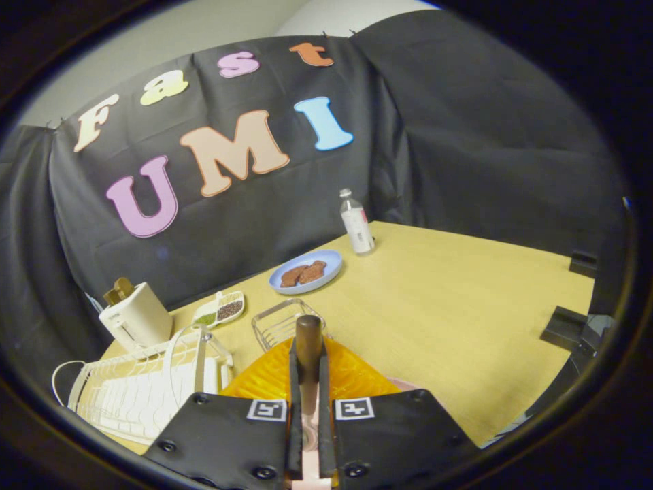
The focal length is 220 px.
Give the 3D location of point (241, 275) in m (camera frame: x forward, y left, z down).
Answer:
(0.851, 0.346, 0.140)

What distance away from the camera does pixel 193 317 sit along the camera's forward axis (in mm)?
529

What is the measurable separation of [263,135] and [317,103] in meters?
0.33

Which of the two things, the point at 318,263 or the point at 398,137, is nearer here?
the point at 318,263

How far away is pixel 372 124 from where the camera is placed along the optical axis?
0.90m

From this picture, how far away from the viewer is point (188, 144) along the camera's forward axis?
67.8cm

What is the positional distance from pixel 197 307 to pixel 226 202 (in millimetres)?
460

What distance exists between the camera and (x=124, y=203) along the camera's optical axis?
23.62 inches

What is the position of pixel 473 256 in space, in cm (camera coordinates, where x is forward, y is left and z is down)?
(42.0, -32.8, 2.6)

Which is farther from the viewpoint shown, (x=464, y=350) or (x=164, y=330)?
(x=164, y=330)

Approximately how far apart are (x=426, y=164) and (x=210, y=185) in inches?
39.58

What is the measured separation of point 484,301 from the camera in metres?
0.28

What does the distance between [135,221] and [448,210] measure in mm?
1427

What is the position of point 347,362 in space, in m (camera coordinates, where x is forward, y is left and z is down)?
(0.103, -0.013, 0.071)

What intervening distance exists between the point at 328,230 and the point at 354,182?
0.882 ft

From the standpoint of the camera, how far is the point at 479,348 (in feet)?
0.68

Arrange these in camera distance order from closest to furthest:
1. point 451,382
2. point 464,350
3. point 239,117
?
point 451,382, point 464,350, point 239,117

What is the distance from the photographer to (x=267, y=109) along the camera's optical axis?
772 millimetres

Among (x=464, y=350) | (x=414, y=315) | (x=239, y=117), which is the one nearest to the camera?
(x=464, y=350)

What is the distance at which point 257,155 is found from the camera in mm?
797

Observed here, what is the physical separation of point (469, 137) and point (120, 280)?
53.51 inches

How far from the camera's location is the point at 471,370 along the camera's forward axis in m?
0.18

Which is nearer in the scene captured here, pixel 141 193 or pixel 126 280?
pixel 126 280
